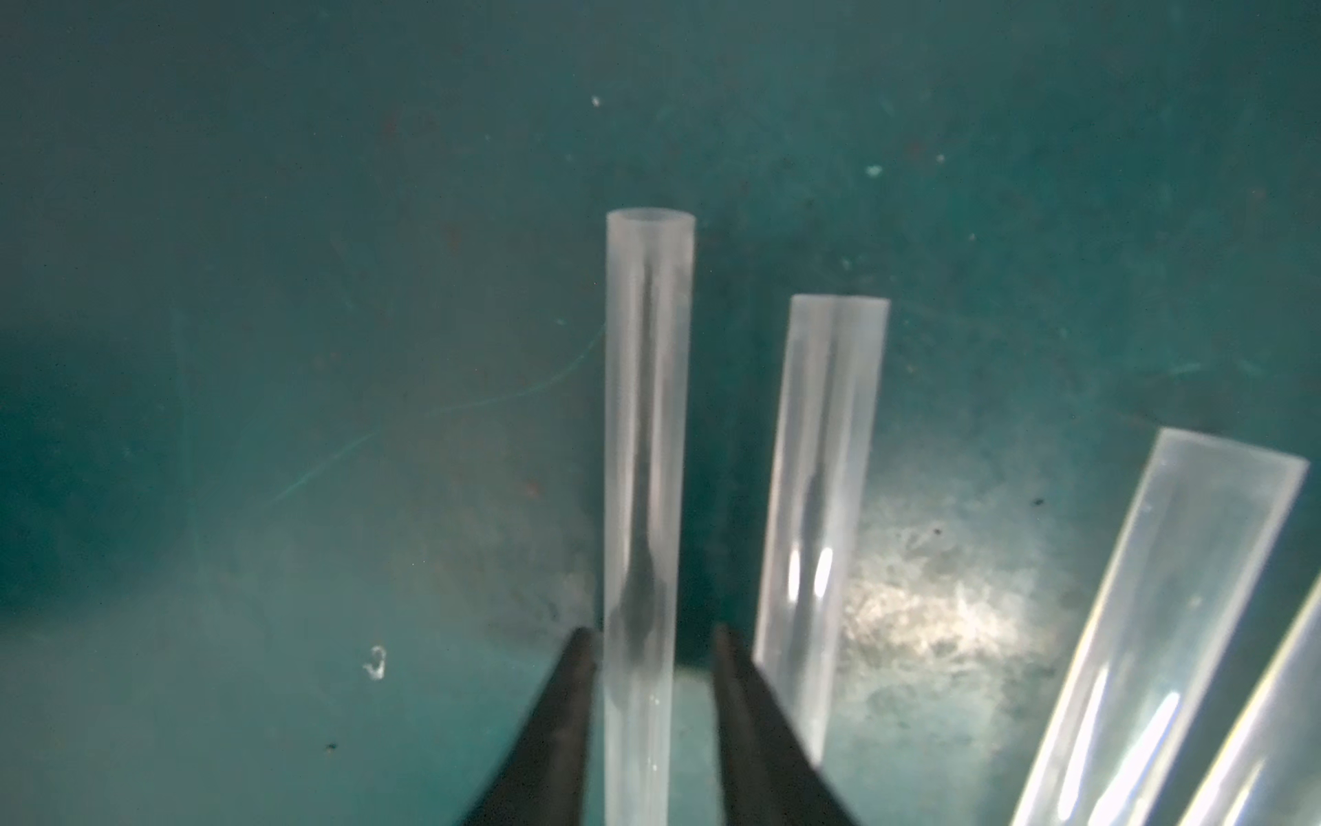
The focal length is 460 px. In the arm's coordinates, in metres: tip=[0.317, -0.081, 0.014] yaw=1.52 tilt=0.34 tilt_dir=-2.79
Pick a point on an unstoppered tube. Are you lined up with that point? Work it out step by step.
Unstoppered tube: pixel (647, 429)
Spot straight below the gripper: (656, 658)
Error right in the image ≈ -0.001 m
Error up in the image ≈ 0.046 m
Image right, in the arm's axes = (cos(yaw), sin(yaw)) = (cos(1.52), sin(1.52)) = (0.051, 0.999)
Image up, in the arm's axes = (-sin(yaw), cos(yaw)) = (-0.999, 0.051)
Move = error right · image right + error up · image up = -0.001 · (0.051, 0.999) + 0.046 · (-0.999, 0.051) = (-0.046, 0.001) m
Goal = tip + move = (0.317, -0.081) + (-0.046, 0.001) = (0.271, -0.080) m
Distance to move = √((-0.046)² + 0.001²) = 0.046 m
Lined up (within 0.02 m)? 0.046 ≥ 0.02, so no
